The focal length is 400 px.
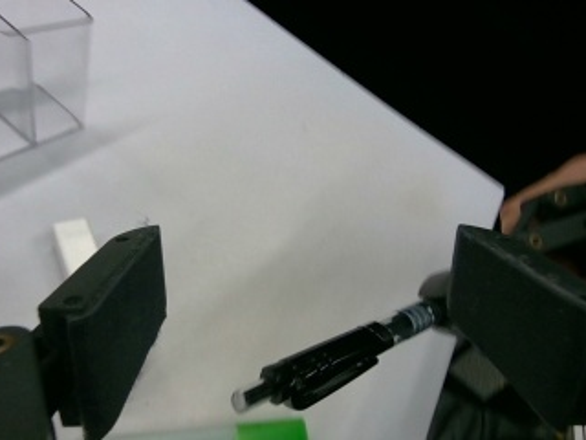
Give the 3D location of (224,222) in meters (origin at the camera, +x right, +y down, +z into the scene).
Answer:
(-0.051, 0.002, 0.294)

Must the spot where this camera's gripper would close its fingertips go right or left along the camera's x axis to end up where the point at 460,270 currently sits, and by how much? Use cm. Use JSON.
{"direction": "right", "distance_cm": 3.5}

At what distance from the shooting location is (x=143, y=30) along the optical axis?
40.6 cm

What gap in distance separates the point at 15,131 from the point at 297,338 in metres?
0.223

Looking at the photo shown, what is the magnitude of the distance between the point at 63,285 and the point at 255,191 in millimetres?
262

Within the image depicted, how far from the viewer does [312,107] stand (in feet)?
1.469

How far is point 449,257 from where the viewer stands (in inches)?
15.05

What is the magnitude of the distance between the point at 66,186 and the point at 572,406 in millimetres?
277

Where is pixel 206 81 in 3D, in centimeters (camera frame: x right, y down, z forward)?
(-8.7, -13.8, 39.4)

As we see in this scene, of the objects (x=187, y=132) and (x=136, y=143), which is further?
(x=187, y=132)

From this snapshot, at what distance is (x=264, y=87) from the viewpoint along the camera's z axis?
0.432m

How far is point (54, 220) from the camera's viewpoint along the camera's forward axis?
23.8 centimetres

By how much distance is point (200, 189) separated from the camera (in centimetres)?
30.4

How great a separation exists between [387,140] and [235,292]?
0.293 meters

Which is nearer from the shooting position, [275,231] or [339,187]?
[275,231]

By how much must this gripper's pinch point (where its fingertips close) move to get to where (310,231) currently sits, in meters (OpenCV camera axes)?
(0.009, 0.002, 0.212)

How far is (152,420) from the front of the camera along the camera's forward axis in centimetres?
19.6

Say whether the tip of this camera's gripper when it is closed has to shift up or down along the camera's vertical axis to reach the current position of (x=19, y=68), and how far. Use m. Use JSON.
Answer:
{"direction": "up", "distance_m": 0.092}

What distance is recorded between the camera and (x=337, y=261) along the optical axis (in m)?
0.318

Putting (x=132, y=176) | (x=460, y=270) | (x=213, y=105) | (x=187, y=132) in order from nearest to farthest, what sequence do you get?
(x=460, y=270), (x=132, y=176), (x=187, y=132), (x=213, y=105)

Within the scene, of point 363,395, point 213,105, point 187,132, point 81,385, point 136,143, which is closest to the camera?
point 81,385

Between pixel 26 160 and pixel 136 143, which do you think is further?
pixel 136 143

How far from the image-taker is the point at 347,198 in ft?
1.220

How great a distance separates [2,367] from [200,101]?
0.346m

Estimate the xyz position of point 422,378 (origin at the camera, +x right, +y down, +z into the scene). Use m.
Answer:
(0.091, 0.112, 0.283)

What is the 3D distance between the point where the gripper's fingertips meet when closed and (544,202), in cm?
11.6

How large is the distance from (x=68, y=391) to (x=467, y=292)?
0.275 ft
